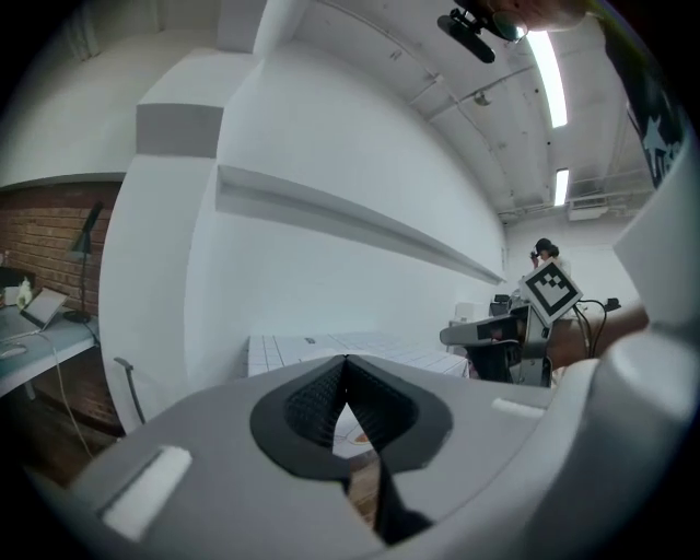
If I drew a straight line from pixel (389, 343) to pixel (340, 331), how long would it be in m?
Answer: 0.298 metres
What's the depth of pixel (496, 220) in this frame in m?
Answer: 2.789 metres
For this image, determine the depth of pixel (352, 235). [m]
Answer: 0.998 metres
